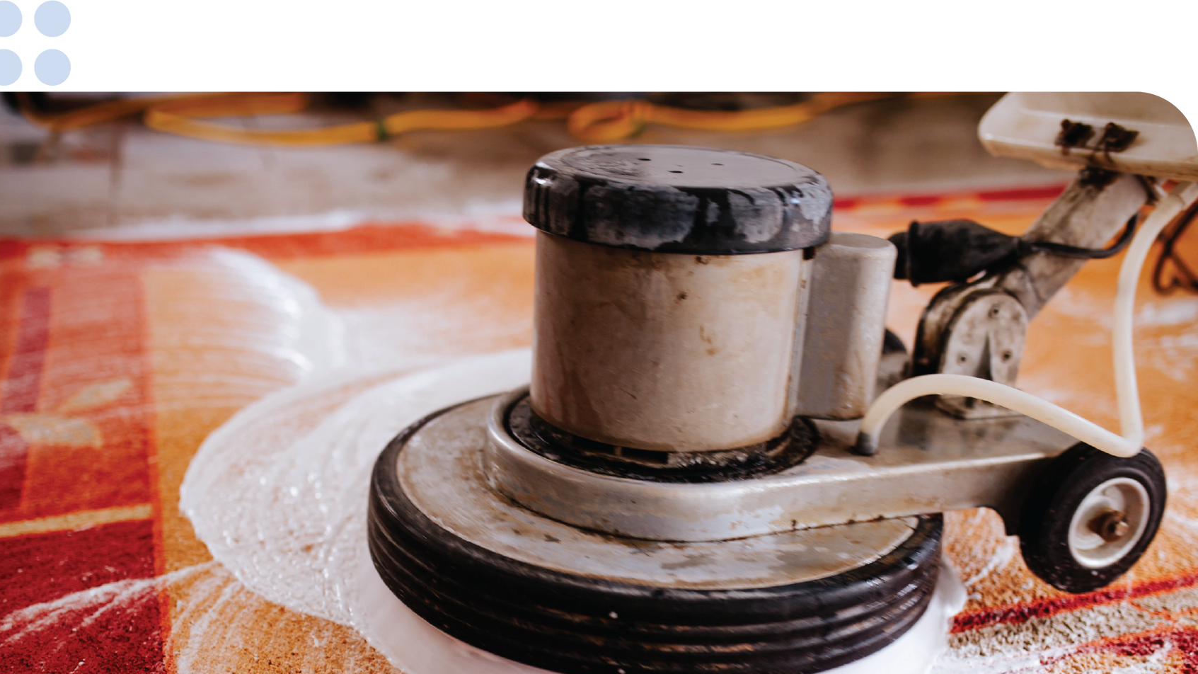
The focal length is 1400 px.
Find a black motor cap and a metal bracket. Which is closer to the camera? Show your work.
Black motor cap: at (678, 199), depth ≈ 100.8 cm
Metal bracket: at (1020, 291), depth ≈ 119.2 cm
Compare the depths: 100.8 < 119.2
Answer: black motor cap
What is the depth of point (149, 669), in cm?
112.2
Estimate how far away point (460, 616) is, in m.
1.07
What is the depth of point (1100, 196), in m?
1.17
